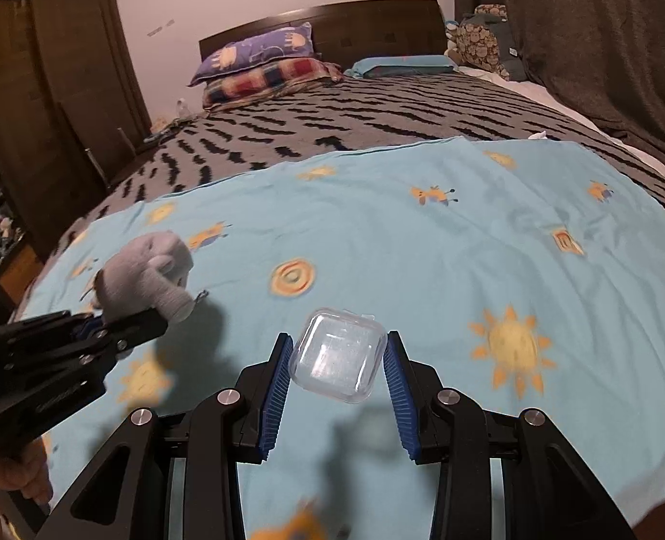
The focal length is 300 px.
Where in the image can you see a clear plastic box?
[337,362]

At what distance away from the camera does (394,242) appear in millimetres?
275

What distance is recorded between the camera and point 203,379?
0.678 ft

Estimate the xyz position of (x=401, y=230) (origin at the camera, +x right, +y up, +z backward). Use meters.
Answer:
(0.068, 0.039, -0.286)

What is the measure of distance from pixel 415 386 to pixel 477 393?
3.73 inches

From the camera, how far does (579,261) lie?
0.208 metres

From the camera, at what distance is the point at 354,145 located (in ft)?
1.655

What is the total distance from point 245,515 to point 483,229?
1.003 ft

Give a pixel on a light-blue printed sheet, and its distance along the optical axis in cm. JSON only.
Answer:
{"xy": [433, 251], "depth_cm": 25.4}

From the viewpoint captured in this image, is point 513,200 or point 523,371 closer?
point 523,371

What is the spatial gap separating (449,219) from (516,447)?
0.835ft

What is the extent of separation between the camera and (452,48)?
130.9cm

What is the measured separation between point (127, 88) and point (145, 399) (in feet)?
7.207

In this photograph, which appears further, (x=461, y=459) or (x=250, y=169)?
(x=250, y=169)

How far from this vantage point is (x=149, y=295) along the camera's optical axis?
0.154 m

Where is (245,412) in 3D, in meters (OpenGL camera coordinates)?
(-0.025, -0.041, -0.076)

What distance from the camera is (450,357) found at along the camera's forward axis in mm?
173

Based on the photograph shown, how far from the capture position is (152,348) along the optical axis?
239mm

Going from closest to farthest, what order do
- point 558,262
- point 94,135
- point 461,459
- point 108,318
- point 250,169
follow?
point 461,459 → point 108,318 → point 558,262 → point 250,169 → point 94,135
